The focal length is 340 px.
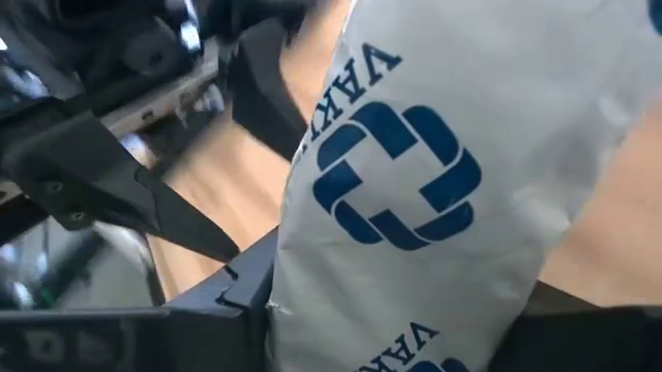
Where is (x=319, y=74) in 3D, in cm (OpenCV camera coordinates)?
(-1.5, -15.1, 45.5)

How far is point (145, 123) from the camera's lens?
151 mm

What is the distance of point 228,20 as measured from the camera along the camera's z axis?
0.484 ft

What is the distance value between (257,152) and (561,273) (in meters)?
0.35

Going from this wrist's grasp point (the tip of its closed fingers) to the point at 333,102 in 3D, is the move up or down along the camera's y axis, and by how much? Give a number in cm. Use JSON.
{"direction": "up", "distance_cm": 3.3}

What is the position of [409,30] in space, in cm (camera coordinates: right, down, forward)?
(1.2, -2.5, 5.3)

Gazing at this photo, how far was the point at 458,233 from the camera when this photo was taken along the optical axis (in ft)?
0.19

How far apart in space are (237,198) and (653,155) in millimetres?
393

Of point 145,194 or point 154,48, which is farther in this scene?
point 154,48

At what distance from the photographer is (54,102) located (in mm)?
115

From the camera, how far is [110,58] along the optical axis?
0.13 metres

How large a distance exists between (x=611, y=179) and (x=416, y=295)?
24.2cm

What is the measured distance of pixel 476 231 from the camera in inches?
2.24

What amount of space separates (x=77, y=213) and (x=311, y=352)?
0.358 ft

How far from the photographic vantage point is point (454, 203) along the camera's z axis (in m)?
0.06

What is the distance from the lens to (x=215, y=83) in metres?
0.16

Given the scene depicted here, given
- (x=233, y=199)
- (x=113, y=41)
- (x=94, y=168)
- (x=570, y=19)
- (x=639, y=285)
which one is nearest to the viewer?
(x=570, y=19)

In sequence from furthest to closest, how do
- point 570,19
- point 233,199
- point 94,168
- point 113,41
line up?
point 233,199 > point 113,41 > point 94,168 > point 570,19

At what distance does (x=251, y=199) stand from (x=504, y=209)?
1.241 ft

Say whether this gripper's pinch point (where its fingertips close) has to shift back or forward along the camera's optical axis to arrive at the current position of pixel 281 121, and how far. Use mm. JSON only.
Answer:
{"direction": "forward", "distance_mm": 35}

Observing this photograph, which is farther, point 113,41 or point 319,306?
point 113,41

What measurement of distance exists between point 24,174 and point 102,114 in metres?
0.04

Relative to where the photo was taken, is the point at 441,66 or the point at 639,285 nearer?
the point at 441,66

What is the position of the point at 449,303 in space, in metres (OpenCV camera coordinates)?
(0.022, 0.022, 0.062)

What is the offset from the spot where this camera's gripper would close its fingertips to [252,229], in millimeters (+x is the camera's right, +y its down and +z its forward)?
(-99, 31, 278)

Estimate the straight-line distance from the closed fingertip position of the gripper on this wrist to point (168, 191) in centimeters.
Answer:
6.8

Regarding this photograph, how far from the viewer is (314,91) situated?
1.450 ft
